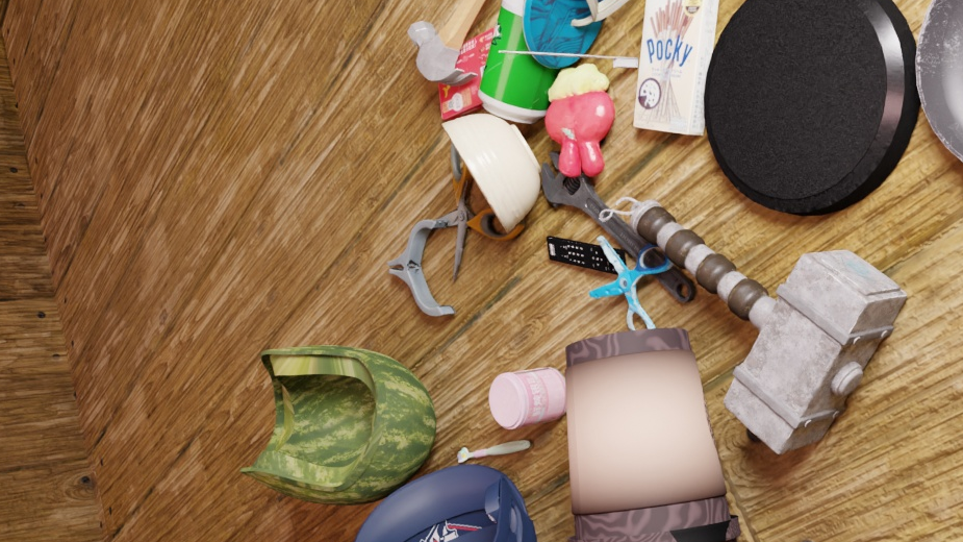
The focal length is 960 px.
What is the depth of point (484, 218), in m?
1.270
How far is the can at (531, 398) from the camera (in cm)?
115.3
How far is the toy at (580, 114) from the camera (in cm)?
109.1
